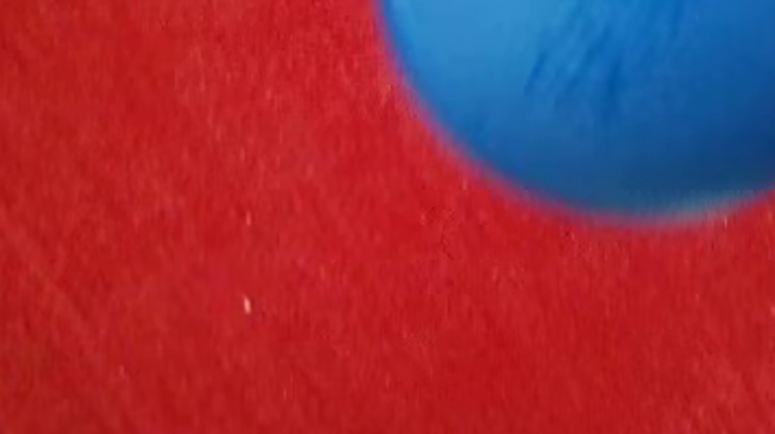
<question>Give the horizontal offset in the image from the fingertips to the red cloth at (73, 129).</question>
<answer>Left 0.086 m.</answer>
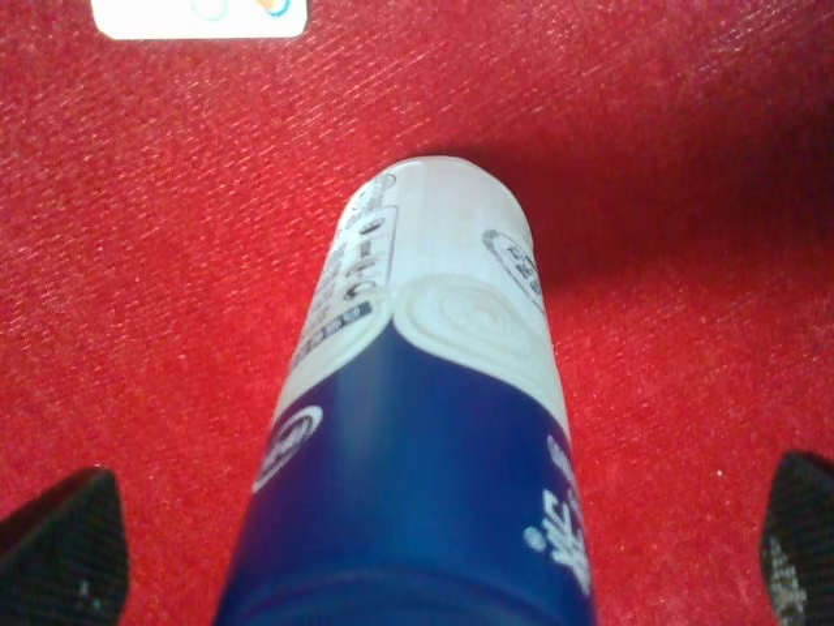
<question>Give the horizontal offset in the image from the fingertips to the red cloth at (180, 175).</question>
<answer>Left 0.067 m.</answer>
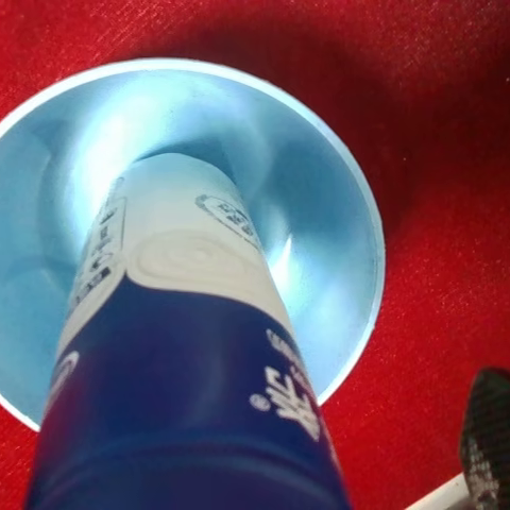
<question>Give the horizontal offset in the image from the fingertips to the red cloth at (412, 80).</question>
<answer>Right 0.070 m.</answer>
